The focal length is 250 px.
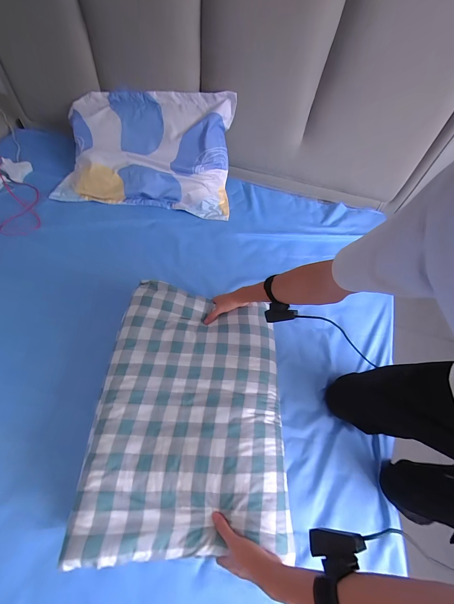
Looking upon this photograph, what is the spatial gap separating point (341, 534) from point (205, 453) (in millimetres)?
255

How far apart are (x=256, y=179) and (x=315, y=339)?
29.73 inches

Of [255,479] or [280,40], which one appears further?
[280,40]

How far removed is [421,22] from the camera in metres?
0.780

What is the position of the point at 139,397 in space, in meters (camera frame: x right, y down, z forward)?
(-0.193, 0.211, 0.553)

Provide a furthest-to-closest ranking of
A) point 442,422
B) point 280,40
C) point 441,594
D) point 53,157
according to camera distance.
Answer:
point 53,157, point 280,40, point 442,422, point 441,594

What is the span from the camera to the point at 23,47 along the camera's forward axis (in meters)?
1.046

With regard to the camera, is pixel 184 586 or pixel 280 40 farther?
pixel 280 40

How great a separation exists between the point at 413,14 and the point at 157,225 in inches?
40.17

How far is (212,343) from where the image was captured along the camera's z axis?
0.629m

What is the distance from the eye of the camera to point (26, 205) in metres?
0.976

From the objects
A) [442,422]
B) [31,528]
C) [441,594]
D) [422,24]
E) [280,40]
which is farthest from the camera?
[422,24]

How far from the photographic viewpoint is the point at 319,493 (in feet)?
1.982

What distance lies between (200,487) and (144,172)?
1.015m

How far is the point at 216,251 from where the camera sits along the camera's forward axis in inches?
37.00

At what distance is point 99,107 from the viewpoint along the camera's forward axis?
38.86 inches

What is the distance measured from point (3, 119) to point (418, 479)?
2.040m

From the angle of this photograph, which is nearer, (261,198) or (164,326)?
(164,326)

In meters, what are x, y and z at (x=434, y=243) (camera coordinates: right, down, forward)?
(0.211, -0.060, 0.256)

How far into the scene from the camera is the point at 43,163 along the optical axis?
3.682 feet

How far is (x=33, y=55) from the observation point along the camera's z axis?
3.542 feet

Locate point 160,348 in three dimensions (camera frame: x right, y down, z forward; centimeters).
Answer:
(-16.3, 11.4, 61.5)

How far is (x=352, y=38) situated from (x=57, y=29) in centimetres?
110.4
